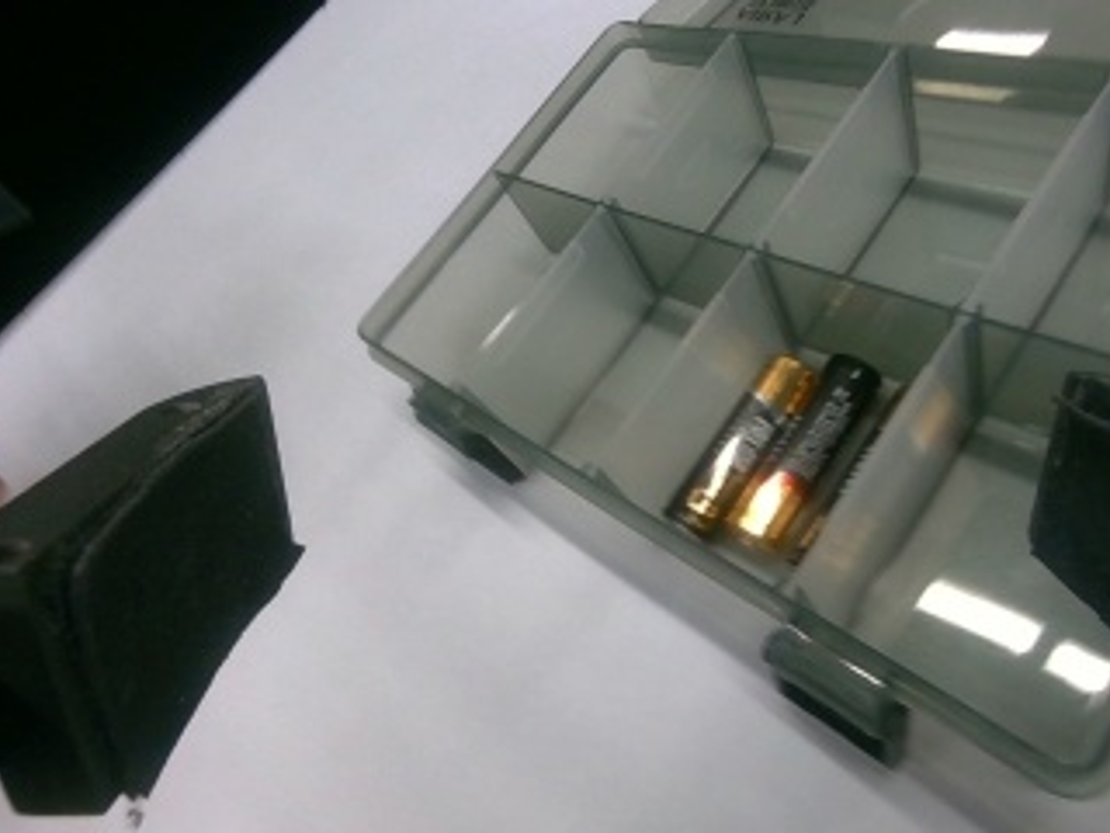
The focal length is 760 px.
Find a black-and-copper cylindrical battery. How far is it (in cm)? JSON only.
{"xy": [775, 494], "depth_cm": 17.5}
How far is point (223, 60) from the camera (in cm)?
48.8
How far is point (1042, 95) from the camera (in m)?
0.161
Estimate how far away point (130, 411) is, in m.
0.327
